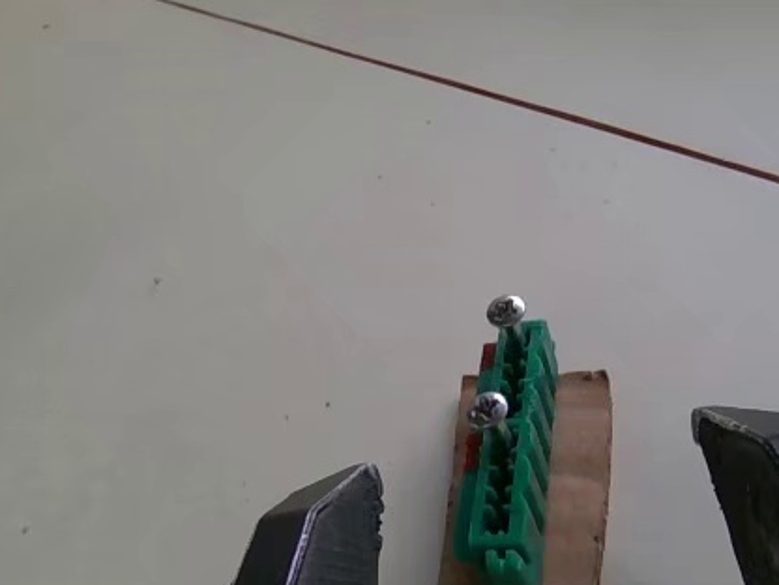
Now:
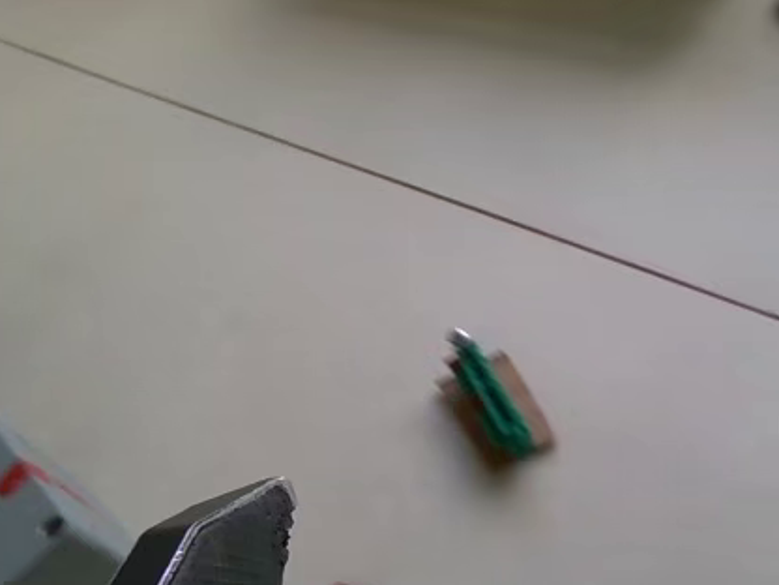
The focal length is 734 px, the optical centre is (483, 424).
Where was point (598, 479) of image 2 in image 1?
out of view
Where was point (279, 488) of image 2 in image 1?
on the gripper
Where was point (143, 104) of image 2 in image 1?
out of view
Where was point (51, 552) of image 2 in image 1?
out of view
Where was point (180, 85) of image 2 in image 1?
out of view
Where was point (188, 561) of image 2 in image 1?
on the gripper
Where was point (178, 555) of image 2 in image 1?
on the gripper
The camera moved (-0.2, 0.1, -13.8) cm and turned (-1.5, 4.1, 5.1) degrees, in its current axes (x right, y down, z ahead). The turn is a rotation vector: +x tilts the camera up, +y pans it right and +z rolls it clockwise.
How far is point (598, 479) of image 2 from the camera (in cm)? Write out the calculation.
Match in image 1: out of view, so can't triangulate
Estimated depth ≈ 23.3 cm
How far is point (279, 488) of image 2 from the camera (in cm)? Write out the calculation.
Match in image 1: it moves with the camera, so can't triangulate
Estimated depth ≈ 10.4 cm
